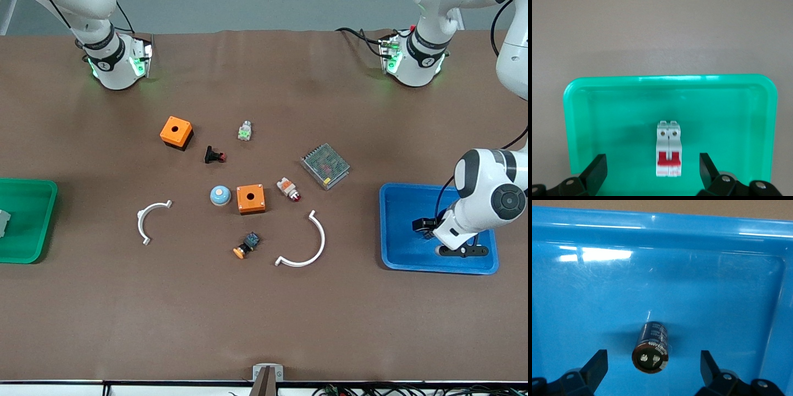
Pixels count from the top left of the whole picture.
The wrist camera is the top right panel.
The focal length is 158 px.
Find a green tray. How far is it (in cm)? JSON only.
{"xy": [613, 110], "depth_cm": 27.4}
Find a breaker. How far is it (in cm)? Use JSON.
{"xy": [669, 153], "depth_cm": 21.5}
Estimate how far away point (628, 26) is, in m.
0.254
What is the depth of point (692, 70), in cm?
26.4
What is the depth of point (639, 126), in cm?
27.8
